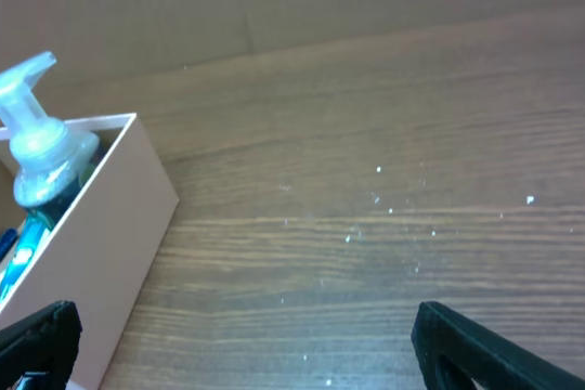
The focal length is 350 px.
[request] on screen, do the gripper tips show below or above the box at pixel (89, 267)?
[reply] below
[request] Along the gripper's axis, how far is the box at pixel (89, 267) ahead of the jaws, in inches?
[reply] 4.6
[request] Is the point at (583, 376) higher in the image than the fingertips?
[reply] no
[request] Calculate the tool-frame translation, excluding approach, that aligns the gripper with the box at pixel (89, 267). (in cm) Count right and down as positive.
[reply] [-10.1, 6.8]
